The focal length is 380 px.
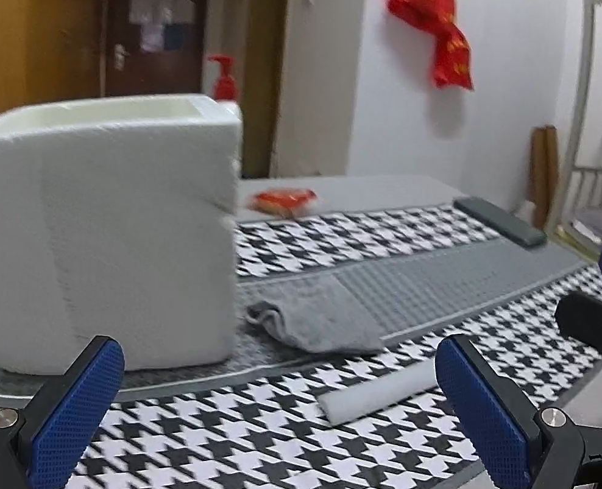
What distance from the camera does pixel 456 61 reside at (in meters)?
1.392

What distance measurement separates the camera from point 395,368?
0.257m

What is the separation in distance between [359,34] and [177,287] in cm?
141.4

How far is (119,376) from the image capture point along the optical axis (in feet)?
0.330

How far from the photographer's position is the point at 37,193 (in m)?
0.150

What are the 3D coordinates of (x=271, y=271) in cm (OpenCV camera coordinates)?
(-2.8, 2.7, 36.1)

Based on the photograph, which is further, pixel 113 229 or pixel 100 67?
pixel 100 67

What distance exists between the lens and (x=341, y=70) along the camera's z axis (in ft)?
4.804

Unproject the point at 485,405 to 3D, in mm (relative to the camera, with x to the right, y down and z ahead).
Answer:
(47, 41, 80)

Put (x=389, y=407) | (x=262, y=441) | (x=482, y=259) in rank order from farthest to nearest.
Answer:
(x=482, y=259)
(x=389, y=407)
(x=262, y=441)

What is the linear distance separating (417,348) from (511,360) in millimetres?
85

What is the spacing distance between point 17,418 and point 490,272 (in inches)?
17.31

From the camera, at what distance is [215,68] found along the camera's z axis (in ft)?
11.386

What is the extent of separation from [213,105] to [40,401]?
0.214 m

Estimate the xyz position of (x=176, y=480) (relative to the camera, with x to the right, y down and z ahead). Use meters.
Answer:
(-0.063, 0.126, 0.161)

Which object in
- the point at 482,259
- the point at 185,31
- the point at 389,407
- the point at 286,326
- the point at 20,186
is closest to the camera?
the point at 20,186

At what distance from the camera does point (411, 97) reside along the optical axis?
1.490 m

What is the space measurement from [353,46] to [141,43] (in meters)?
2.708

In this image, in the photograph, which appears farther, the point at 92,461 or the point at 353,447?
the point at 353,447

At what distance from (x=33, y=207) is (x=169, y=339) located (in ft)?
0.376

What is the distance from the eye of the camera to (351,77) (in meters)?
1.410

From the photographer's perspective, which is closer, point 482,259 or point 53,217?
point 53,217

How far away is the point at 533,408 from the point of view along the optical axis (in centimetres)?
7.2
